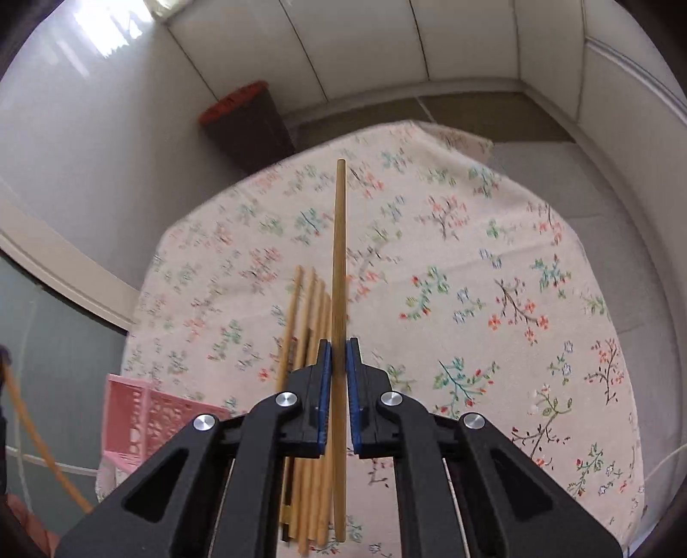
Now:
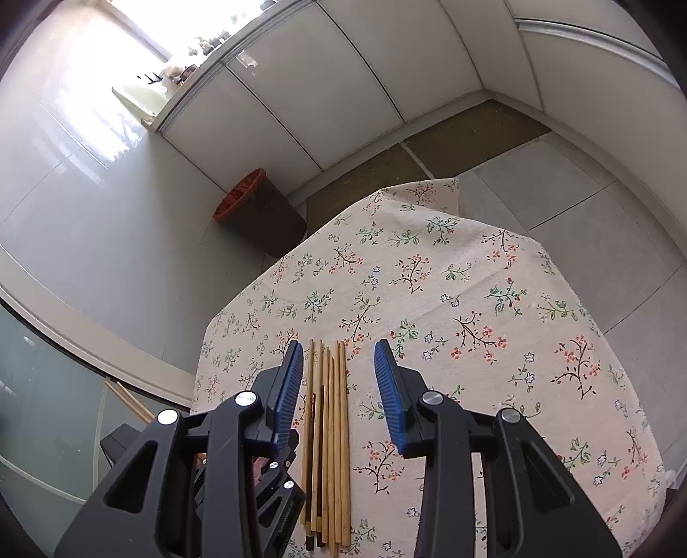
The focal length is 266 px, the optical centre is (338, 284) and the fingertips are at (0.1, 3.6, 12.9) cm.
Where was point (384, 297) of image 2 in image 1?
[407, 234]
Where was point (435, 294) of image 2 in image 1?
[472, 247]
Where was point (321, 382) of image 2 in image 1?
[307, 325]
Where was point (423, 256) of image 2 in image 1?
[459, 202]
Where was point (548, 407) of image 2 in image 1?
[578, 406]
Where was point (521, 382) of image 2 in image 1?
[558, 372]
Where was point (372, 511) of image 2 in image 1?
[361, 506]
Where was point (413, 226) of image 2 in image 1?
[451, 166]
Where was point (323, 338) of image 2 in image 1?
[316, 267]
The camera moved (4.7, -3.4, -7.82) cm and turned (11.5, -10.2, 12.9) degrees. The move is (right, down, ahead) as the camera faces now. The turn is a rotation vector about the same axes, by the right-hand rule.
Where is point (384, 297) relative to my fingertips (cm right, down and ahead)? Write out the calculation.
Same point in image 1: (407, 234)
Lens distortion: small
Corrected for the turn = (407, 234) rotated by (-11.5, 10.2, -12.9) degrees = (450, 266)
Disparity in x = 450 - 384 = 66 px
Pixels from centre = 450 - 338 = 112 px
Depth = (focal length * move right - pixels from centre * move ahead) / disparity = (266 * 4.7 - 112 * (-7.82)) / 66 = (1250.2 - (-875.84)) / 66 = 2126.04 / 66 = 32.2 cm
Right of the camera = (x - centre x) * depth / focal length = (384 - 338) * 32.2 / 266 = 5.6 cm
Down from the camera = (y - centre y) * depth / focal length = (297 - 284) * 32.2 / 266 = 1.6 cm
From the fingertips = (right, down, depth) - fingertips = (5.6, 1.6, 32.2) - (0.1, 3.6, 12.9) = (5.5, -2.0, 19.3) cm
Would the fingertips close on that exact spot? no
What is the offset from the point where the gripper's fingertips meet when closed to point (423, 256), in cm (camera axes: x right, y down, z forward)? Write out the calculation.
Same point in image 1: (459, 202)
Lens distortion: too large to triangulate
Depth by eye ≈ 31.3 cm
Right of the camera ≈ 10.3 cm
Down from the camera ≈ -3.4 cm
From the fingertips = (right, down, depth) - fingertips = (10.3, -3.4, 31.3) - (0.1, 3.6, 12.9) = (10.2, -7.0, 18.4) cm
Would the fingertips close on that exact spot? no
